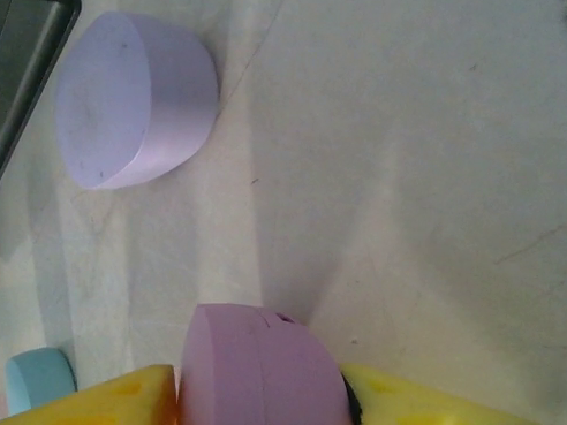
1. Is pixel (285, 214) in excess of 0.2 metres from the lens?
No.
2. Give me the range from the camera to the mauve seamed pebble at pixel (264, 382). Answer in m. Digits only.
0.074
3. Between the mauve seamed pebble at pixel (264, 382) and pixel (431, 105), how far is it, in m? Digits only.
0.057
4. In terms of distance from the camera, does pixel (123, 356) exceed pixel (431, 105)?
Yes.
